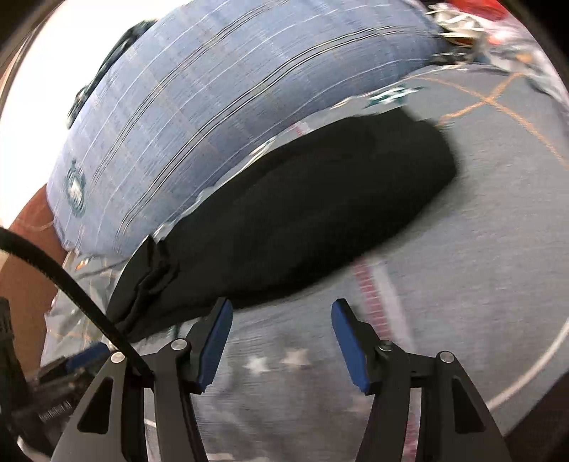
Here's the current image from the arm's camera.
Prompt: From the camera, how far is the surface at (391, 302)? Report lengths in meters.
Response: ~0.113 m

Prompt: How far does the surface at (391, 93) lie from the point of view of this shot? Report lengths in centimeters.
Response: ~24.0 cm

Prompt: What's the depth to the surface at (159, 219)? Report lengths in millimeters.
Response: ~481 mm

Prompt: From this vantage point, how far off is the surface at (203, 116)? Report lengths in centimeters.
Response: ~36.0 cm

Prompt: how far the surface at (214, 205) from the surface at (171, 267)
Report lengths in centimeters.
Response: ~8.6 cm

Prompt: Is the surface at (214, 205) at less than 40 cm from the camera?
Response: Yes

